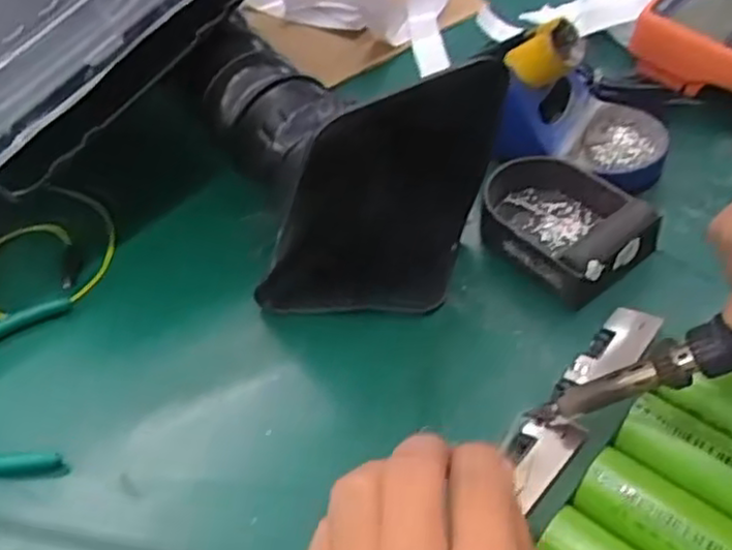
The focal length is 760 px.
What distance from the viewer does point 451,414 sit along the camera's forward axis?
439mm

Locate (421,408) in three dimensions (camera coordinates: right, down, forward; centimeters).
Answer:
(3.2, 7.8, 43.9)

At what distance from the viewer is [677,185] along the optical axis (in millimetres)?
517

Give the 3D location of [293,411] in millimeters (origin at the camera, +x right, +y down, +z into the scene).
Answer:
(-43, 80, 442)

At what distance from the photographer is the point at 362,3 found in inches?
27.09

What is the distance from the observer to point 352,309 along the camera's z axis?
0.463 m

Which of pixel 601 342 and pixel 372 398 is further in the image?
pixel 372 398

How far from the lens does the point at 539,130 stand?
516mm

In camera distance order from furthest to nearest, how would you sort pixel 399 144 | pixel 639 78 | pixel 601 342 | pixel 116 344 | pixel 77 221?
pixel 639 78 → pixel 77 221 → pixel 116 344 → pixel 399 144 → pixel 601 342

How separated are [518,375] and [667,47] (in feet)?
0.985

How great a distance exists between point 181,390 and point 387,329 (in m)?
0.129

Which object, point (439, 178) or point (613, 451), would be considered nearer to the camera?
point (613, 451)

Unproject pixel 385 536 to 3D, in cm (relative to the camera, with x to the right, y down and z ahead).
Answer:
(0.6, 8.2, 23.9)

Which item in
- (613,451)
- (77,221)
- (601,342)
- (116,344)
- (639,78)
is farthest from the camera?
(639,78)

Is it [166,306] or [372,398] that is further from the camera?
[166,306]

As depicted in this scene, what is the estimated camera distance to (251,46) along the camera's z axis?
19.93 inches

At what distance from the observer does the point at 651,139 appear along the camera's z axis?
20.97 inches

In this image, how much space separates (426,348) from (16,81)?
272 mm

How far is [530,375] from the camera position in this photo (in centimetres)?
43.9

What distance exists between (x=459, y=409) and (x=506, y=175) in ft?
0.543

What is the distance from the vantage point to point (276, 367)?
0.464 metres

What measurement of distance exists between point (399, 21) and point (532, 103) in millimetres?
194

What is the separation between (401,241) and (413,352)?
0.279 ft
